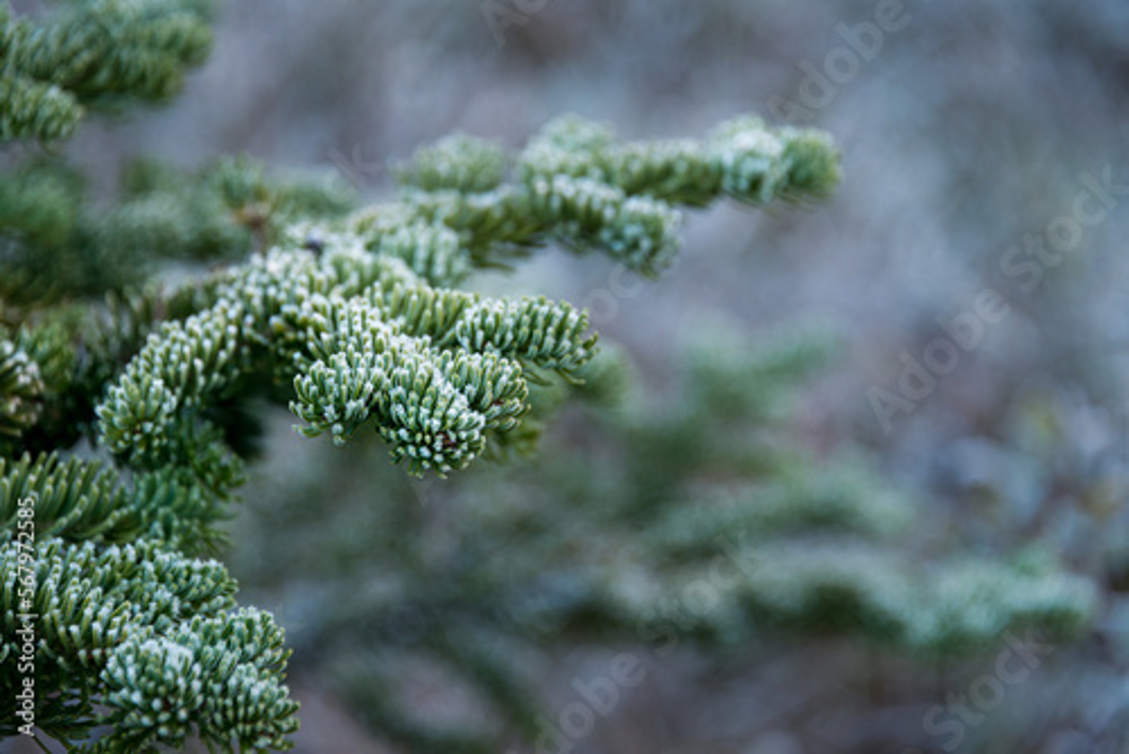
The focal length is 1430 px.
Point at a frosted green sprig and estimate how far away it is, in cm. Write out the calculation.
Pixel: (527, 332)
Edge pixels: (457, 323), (594, 342)
Size in the image = sqrt((594 - 457)^2 + (342 - 323)^2) = 138 px
Physical size ≈ 5.0 cm
Distance = focal length * physical size / size in the image = 1430 * 5.0 / 138 = 51.8 cm
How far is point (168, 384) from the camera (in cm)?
53.2
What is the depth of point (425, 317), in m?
0.531
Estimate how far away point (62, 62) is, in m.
0.633
